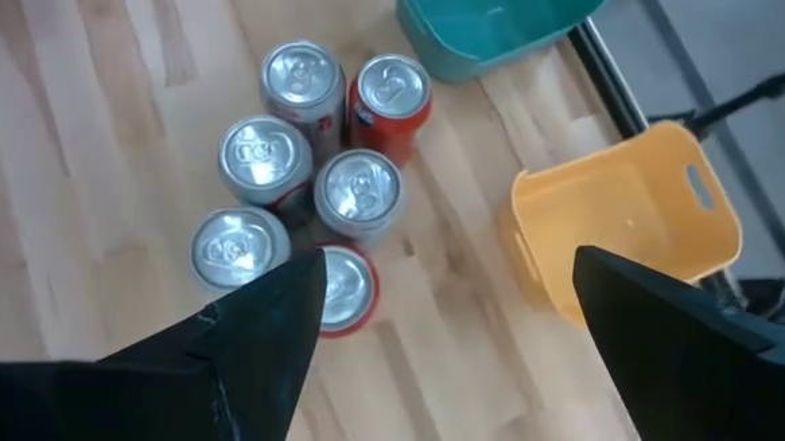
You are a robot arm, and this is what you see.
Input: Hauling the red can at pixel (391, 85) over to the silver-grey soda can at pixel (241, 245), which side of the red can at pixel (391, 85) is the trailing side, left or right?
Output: right
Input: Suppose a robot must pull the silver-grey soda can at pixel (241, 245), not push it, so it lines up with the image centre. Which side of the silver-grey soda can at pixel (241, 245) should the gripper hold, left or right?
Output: right
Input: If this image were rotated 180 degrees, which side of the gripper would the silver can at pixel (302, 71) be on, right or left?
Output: right
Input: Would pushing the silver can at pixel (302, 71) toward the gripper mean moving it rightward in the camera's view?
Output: yes
